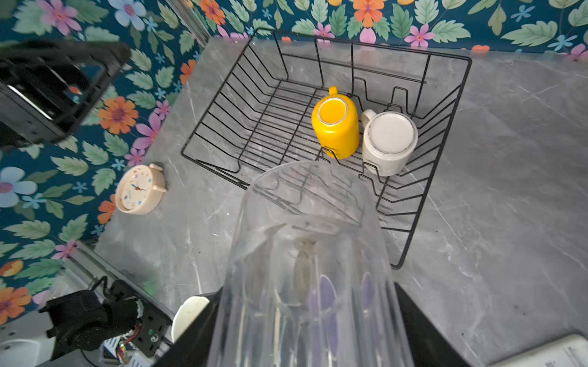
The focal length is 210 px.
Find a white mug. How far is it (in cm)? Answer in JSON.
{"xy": [390, 133], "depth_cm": 32.9}
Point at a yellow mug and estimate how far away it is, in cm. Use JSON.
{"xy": [335, 123], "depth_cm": 33.9}
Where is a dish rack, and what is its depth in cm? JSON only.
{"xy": [254, 133], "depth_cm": 54.3}
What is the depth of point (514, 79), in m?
0.41
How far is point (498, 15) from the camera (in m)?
0.40
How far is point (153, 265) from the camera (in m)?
0.50
